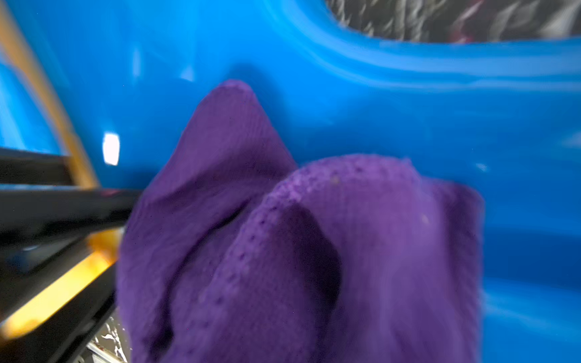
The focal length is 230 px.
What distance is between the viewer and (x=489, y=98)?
7.1cm

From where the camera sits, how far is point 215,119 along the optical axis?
73 mm

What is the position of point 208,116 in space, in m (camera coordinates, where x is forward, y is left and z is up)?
(0.073, 0.028, 0.020)

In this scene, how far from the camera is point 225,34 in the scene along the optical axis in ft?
0.250

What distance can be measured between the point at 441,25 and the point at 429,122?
3.0 cm

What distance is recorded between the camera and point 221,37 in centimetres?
7.7

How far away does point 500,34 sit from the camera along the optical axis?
7.2cm

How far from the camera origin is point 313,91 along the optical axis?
0.077m

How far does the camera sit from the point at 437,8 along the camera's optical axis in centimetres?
7.5

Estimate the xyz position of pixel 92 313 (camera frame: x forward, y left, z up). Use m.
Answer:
(0.071, 0.067, -0.041)

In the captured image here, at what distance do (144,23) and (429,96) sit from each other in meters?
0.101

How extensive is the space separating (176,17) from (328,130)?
0.065m

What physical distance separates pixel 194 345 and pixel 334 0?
0.355 feet

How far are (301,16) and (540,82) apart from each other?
2.81 inches

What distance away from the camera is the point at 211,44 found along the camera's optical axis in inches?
3.06

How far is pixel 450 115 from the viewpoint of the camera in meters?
0.072

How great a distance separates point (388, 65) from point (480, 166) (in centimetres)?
4.0

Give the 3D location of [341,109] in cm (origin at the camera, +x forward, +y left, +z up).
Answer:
(7.6, -1.6, 2.2)
